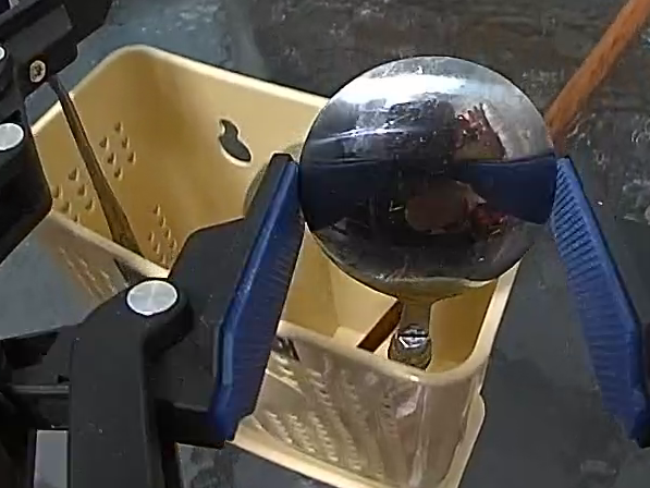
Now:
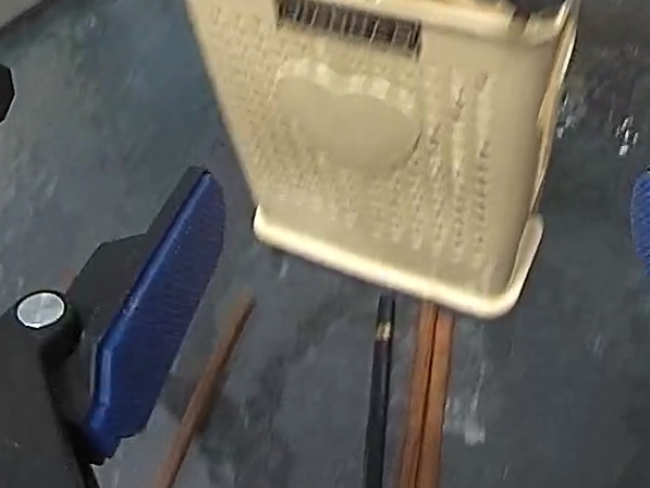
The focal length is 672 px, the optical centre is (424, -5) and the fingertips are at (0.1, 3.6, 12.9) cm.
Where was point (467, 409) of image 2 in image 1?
out of view
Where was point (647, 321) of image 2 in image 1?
[594, 477]
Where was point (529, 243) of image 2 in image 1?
[470, 428]
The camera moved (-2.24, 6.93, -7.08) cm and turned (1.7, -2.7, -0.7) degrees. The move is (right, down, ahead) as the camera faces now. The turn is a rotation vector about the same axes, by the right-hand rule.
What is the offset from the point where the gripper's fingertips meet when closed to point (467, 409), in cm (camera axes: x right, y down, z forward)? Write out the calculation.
Same point in image 1: out of view, so can't triangulate
Depth by eye ≈ 23.3 cm
Right of the camera ≈ 1.7 cm
Down from the camera ≈ 16.7 cm
Offset = (right, down, depth) − fingertips = (1.7, 16.7, 23.3) − (0.1, 3.6, 12.9) = (1.6, 13.1, 10.4) cm
Would closing now pinch that exact spot? no
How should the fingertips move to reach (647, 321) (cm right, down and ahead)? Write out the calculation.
Same point in image 1: (594, 477)
Lens distortion: too large to triangulate
Depth by eye ≈ 26.4 cm
Right of the camera ≈ 10.0 cm
Down from the camera ≈ 14.6 cm
Offset = (right, down, depth) − fingertips = (10.0, 14.6, 26.4) − (0.1, 3.6, 12.9) = (9.9, 11.0, 13.5) cm
Would closing now pinch that exact spot? no
